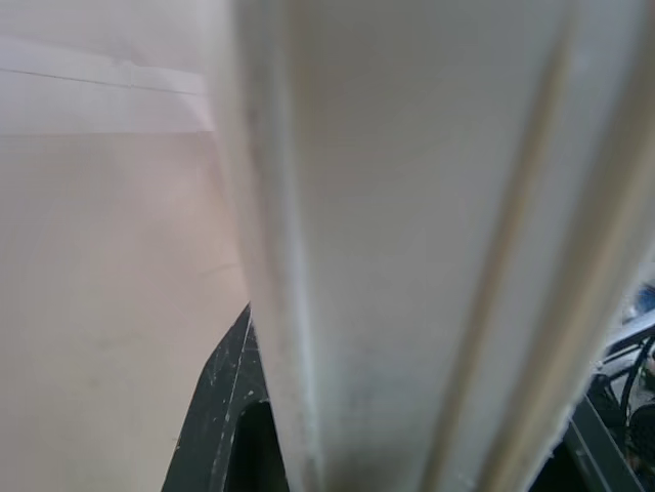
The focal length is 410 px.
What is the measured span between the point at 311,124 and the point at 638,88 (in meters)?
0.04

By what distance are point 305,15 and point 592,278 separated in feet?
0.18

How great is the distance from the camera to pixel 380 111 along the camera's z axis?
0.05m

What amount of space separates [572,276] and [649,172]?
0.67 inches

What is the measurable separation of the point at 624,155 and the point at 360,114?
0.117 feet

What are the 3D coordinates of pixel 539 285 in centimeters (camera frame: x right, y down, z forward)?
(3.1, 0.6, 5.9)

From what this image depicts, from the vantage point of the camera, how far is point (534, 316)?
0.198 feet

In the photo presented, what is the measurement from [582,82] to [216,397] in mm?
68

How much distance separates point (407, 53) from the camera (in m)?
0.05

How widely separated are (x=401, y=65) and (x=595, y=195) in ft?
0.10

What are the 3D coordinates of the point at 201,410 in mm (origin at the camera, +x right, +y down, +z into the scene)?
(-20, 26, 63)

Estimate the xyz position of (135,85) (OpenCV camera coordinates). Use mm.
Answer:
(-128, -108, 266)

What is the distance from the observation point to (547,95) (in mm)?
51

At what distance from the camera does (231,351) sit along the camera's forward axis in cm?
7.1

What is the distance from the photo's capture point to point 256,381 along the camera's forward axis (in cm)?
6.4

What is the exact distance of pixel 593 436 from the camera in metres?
0.06

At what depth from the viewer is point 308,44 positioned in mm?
50

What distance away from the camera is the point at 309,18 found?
0.05 metres
